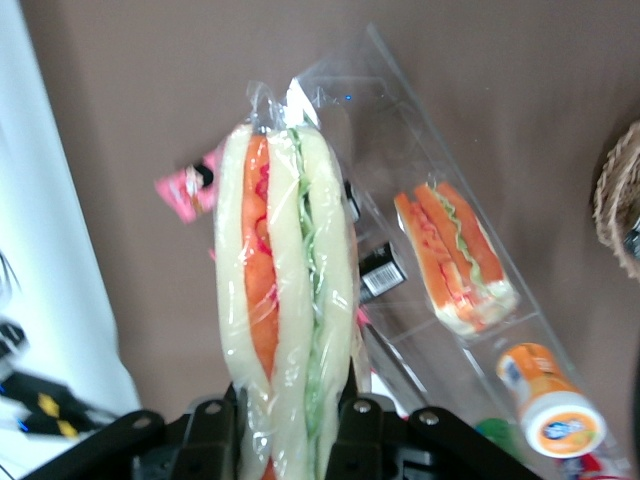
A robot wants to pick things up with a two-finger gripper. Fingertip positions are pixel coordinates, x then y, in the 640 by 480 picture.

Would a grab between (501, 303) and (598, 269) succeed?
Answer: No

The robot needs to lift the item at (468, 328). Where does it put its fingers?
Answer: [[407, 285], [511, 250]]

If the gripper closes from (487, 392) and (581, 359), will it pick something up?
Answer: No

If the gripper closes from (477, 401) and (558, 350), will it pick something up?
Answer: No

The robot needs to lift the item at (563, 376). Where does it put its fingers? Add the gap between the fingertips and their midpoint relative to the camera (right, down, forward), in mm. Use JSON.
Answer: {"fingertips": [[506, 422], [597, 390]], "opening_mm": 78, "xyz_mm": [192, 141, 324]}

